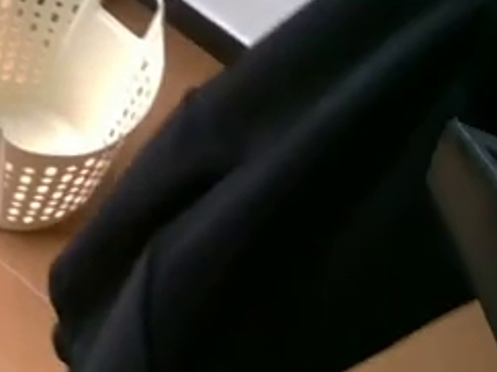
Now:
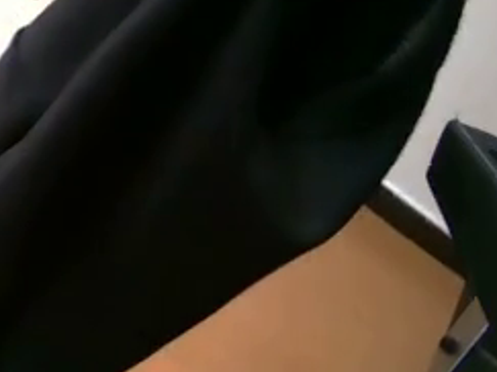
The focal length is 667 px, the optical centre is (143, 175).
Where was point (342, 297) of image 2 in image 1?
[448, 342]
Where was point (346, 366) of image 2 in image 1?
out of view
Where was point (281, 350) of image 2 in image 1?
out of view
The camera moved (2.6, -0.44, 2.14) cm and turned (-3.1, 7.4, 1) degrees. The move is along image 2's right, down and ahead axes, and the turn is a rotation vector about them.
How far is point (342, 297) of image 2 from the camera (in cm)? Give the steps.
Match in image 1: (448, 342)
Lens distortion: small
With the camera's turn undone = (448, 342) rotated by (3.1, -7.4, -1) degrees = (349, 293)
Shift in x = 349 - 342 = 7 px, too small to triangulate
Estimated depth ≈ 148.5 cm
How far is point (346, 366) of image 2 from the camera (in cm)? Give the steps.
Match in image 1: out of view, so can't triangulate
Estimated depth ≈ 139.2 cm
